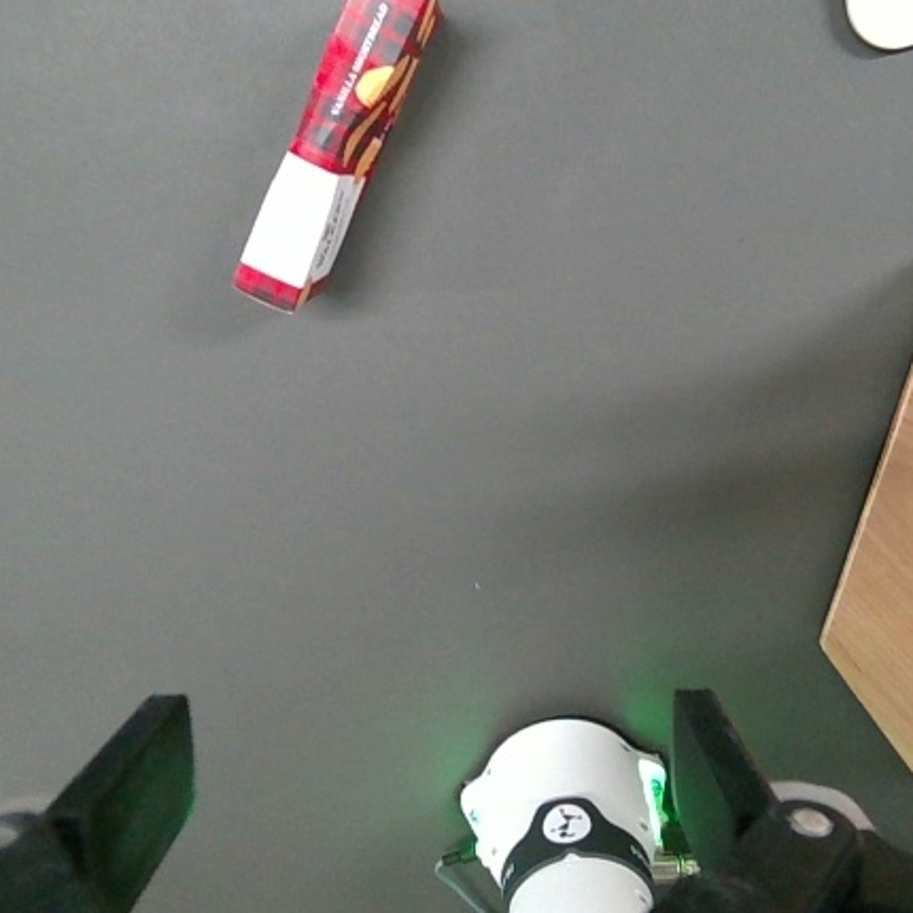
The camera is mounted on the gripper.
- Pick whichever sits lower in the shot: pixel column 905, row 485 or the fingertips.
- The fingertips are lower in the shot.
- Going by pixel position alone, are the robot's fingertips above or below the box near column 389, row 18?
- The robot's fingertips appear below the box near column 389, row 18 in the photo.
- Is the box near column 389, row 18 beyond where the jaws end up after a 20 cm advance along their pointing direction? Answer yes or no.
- Yes
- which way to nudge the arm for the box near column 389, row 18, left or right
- I'd say left.
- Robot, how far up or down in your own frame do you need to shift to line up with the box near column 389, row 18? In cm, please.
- About 23.5 cm up.
